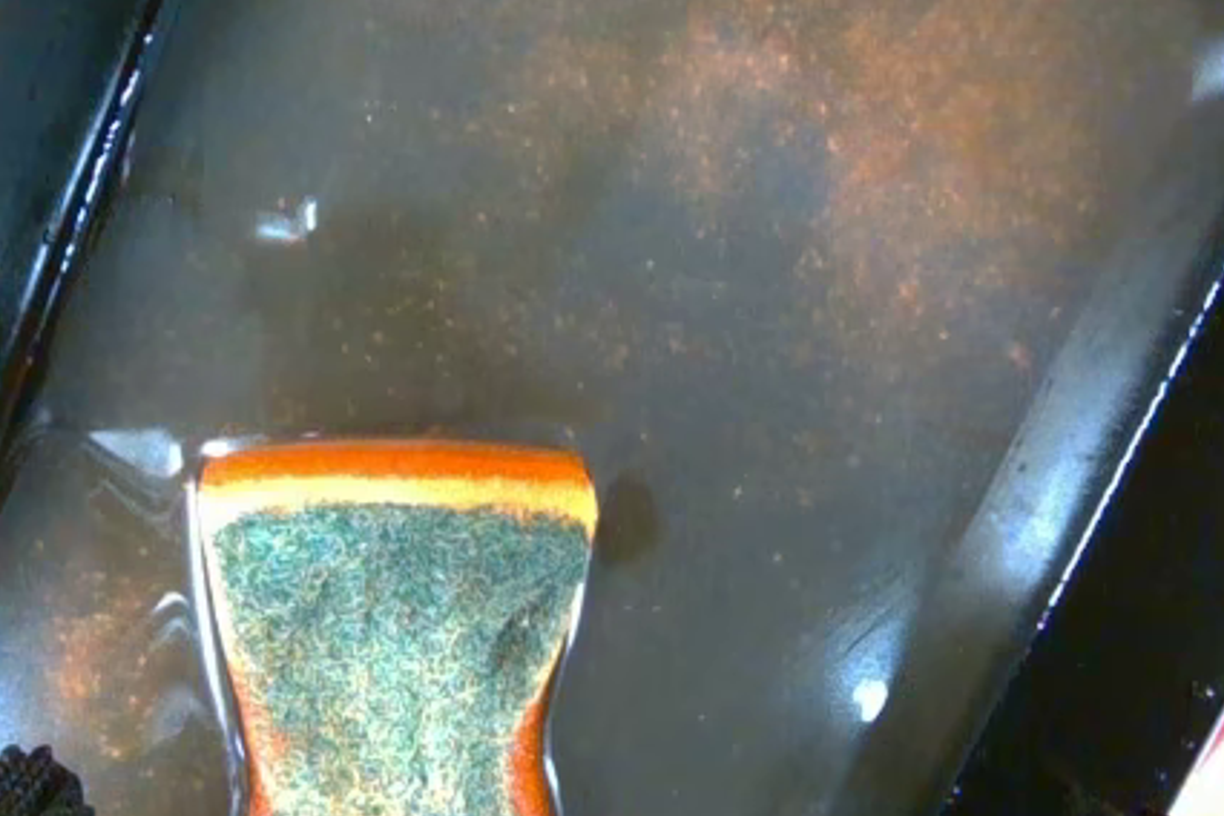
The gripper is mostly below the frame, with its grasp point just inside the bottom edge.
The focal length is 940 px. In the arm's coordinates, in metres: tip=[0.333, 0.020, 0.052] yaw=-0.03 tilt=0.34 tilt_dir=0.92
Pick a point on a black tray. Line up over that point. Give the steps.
Black tray: pixel (1009, 395)
Going straight down, the gripper lands at: (493, 679)
Gap right in the image ~ 0.095 m
Gap up in the image ~ 0.037 m
Image right, in the arm's axes = (cos(yaw), sin(yaw)) = (cos(-0.03), sin(-0.03)) = (1.000, -0.030)
Image up, in the arm's axes = (-sin(yaw), cos(yaw)) = (0.030, 1.000)
Move = gap right * image right + gap up * image up = 0.095 * (1.000, -0.030) + 0.037 * (0.030, 1.000) = (0.096, 0.034) m
New position = tip + move = (0.333, 0.020) + (0.096, 0.034) = (0.429, 0.054) m
Distance to move = sqrt(0.096**2 + 0.034**2) = 0.102 m
Lined up before moving (within 0.02 m)? 0.102 >= 0.02, so no
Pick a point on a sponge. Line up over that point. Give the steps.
Sponge: pixel (392, 714)
Going straight down, the gripper lands at: (493, 679)
Gap right in the image ~ -0.014 m
Gap up in the image ~ -0.005 m
Image right, in the arm's axes = (cos(yaw), sin(yaw)) = (cos(-0.03), sin(-0.03)) = (1.000, -0.030)
Image up, in the arm's axes = (-sin(yaw), cos(yaw)) = (0.030, 1.000)
Move = gap right * image right + gap up * image up = -0.014 * (1.000, -0.030) + (-0.005) * (0.030, 1.000) = (-0.014, -0.005) m
New position = tip + move = (0.333, 0.020) + (-0.014, -0.005) = (0.319, 0.015) m
Distance to move = sqrt((-0.014)**2 + (-0.005)**2) = 0.015 m
Lined up before moving (within 0.02 m)? 0.015 < 0.02, so yes
